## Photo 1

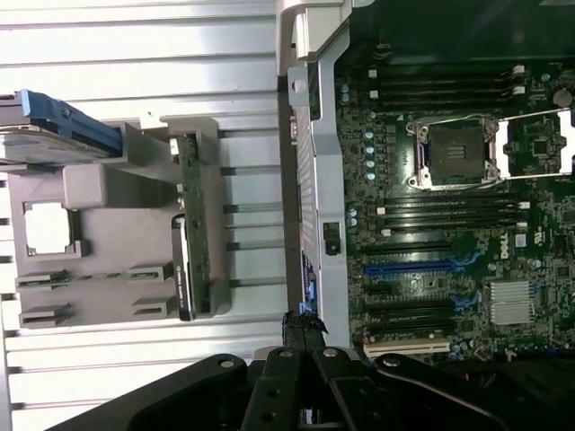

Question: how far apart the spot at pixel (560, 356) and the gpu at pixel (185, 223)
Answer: 40.1 centimeters

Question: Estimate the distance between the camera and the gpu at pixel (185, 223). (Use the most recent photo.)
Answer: 29.6 centimeters

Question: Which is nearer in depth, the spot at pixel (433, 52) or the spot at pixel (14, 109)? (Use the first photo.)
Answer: The spot at pixel (14, 109)

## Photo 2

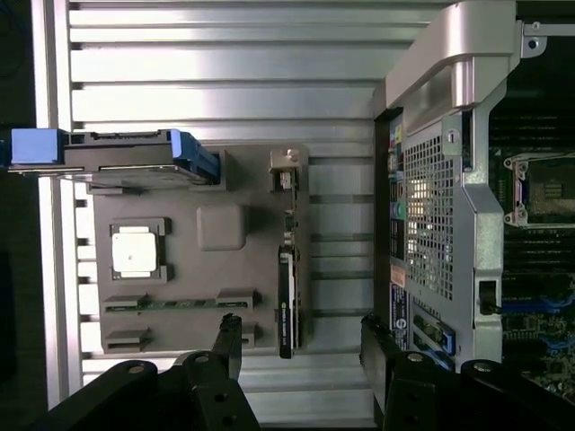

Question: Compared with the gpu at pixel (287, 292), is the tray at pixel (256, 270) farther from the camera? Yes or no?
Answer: Yes

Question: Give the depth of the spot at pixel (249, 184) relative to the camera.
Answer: 35.9 centimeters

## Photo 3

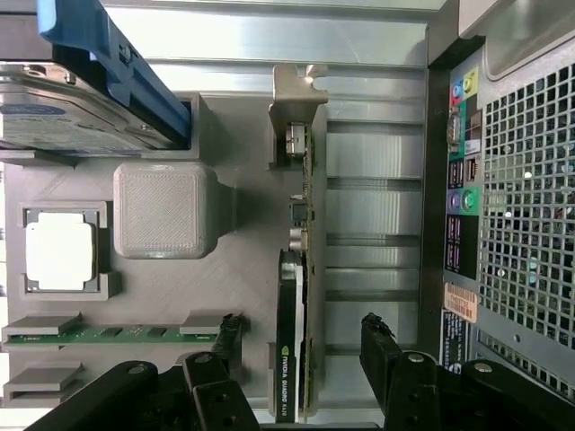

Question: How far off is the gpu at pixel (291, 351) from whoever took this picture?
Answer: 17.1 centimeters

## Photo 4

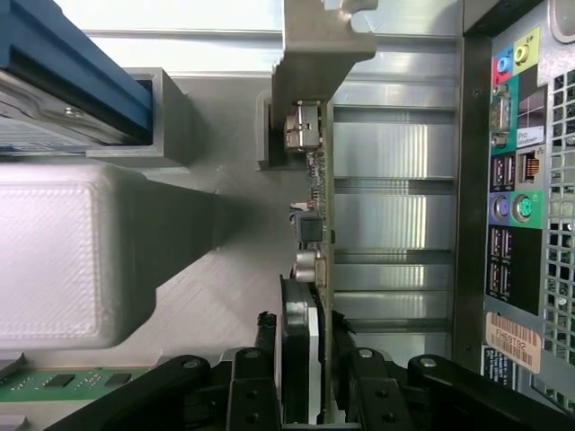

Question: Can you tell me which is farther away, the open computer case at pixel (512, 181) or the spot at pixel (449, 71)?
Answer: The spot at pixel (449, 71)

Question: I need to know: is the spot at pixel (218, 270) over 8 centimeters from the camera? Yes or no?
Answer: Yes

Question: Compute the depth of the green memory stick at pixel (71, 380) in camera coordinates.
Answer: 17.9 centimeters

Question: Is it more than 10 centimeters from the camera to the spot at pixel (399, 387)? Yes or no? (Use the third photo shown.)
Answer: No

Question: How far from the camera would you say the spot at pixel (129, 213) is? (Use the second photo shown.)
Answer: 35.5 centimeters

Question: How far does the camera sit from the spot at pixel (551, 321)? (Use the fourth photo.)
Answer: 14.1 centimeters

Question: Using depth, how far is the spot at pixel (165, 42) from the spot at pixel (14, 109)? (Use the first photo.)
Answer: 19.8 centimeters

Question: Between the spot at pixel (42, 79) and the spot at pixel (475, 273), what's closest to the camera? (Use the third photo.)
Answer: The spot at pixel (42, 79)

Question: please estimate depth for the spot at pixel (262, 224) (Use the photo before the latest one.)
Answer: 24.4 centimeters

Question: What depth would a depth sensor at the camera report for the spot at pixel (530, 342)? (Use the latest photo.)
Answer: 15.2 centimeters

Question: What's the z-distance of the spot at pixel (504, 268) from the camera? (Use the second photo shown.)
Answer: 35.2 centimeters

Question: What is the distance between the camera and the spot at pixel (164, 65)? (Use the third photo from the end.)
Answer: 35.9 centimeters

